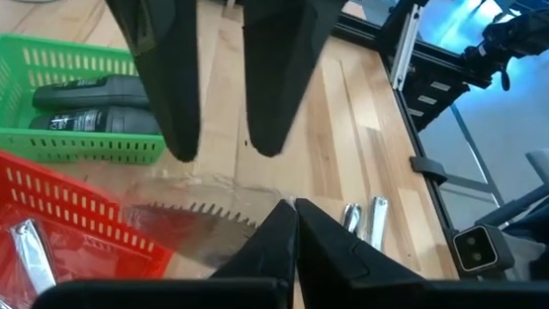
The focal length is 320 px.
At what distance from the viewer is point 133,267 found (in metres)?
0.255

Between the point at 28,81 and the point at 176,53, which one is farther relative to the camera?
the point at 28,81

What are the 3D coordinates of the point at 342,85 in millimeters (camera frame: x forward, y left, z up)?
(529, -112, 113)

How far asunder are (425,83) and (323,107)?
1.165 feet

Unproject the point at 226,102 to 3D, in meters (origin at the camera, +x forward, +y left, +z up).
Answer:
(0.410, 0.062, 0.067)

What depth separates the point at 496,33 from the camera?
0.656 m

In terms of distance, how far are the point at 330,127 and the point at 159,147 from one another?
0.249m

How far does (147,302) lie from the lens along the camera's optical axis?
0.112 ft

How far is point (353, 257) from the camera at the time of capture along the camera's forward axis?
0.066m

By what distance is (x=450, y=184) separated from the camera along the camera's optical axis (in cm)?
190.1

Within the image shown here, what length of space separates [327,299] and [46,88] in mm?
335

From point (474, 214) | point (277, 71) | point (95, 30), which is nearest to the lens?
point (277, 71)

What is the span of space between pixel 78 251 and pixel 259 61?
0.228 meters

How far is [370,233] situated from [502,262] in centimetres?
13.9

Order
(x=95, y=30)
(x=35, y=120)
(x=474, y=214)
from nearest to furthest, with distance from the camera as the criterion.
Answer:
(x=35, y=120) < (x=95, y=30) < (x=474, y=214)

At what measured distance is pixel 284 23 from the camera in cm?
10.4

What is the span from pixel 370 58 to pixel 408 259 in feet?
1.314

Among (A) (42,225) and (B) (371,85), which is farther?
(B) (371,85)

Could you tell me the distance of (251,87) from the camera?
117 millimetres

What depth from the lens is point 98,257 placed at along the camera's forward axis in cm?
25.0

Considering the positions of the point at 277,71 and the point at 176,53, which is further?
the point at 277,71

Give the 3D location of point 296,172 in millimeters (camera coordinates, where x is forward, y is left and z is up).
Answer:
(382, -26, -22)

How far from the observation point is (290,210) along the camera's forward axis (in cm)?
9.4
